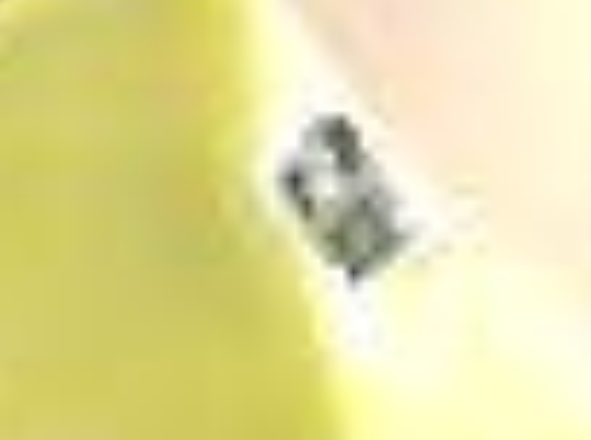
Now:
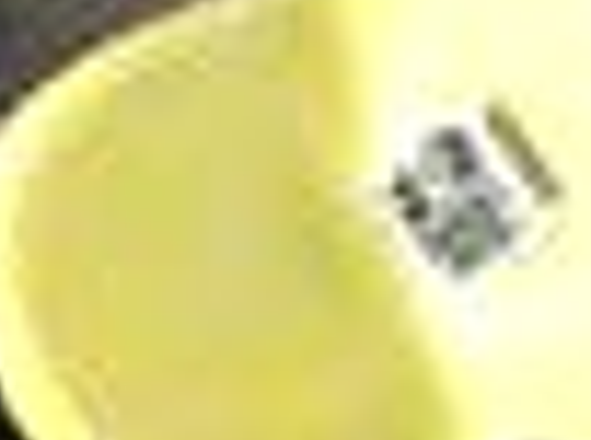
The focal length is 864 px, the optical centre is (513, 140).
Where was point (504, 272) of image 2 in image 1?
[397, 276]
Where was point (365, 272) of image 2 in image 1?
[254, 268]
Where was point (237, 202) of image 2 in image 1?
[102, 192]
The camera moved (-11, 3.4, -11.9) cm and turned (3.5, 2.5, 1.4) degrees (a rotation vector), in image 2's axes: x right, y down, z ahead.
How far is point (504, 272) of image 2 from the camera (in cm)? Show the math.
In image 1: (397, 276)
Lens distortion: small
With the camera's turn undone = (397, 276) rotated by (-3.5, -2.5, -1.4) degrees = (361, 335)
Disparity in x = 361 - 504 = -143 px
Pixels from centre = 361 - 513 = -152 px
Depth = (focal length * move right - pixels from centre * move ahead) / disparity = (864 * (-11) - (-152) * (-11.9)) / (-143) = (-9504 - 1808.8) / (-143) = -11312.8 / (-143) = 79.1 cm
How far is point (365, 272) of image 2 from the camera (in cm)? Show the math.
In image 1: (254, 268)
Lens distortion: too large to triangulate
Depth ~ 83.9 cm
